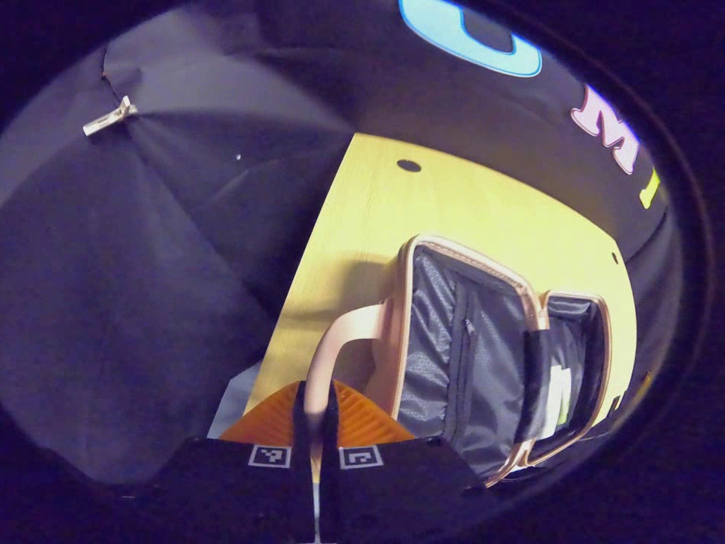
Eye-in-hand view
Prompt: The table at <439, 204> to the spot at <202, 152>, how far?
Response: 46.1 cm

Prompt: How much distance separates the camera from the suitcase at <464, 351>?
Response: 24.5 cm

Prompt: Which is farther from the spot the photo was taken from, the spot at <431, 226> or the spot at <366, 288>?
Response: the spot at <431, 226>

Prompt: The spot at <429, 273> or the spot at <175, 267>: which one is nearer the camera?
Response: the spot at <429, 273>

